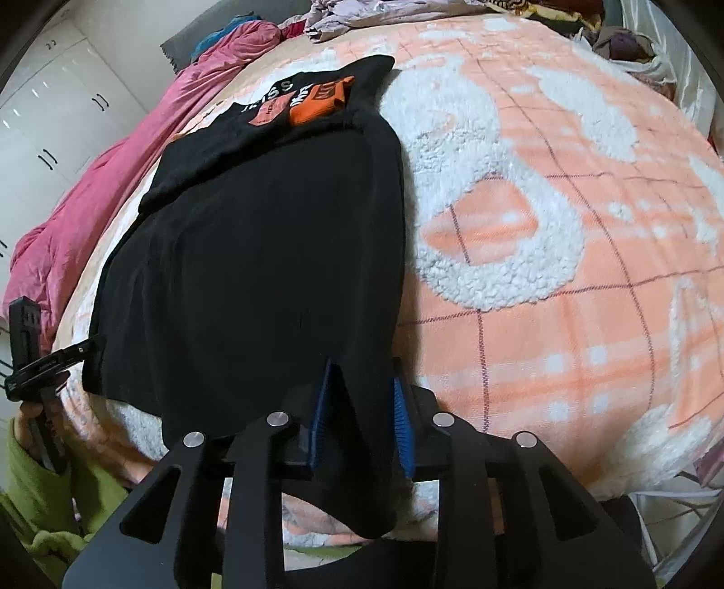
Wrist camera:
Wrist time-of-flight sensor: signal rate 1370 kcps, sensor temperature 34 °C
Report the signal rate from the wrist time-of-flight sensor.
1370 kcps

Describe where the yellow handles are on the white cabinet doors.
The handles on the white cabinet doors at the upper left are black, not yellow.

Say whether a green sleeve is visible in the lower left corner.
Yes, it is.

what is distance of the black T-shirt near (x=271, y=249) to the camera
About 15.8 cm.

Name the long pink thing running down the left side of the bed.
A pink piece of bedding or cloth

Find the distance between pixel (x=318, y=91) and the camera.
About 23.7 cm.

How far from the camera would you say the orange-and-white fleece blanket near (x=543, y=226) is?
About 11.1 cm.

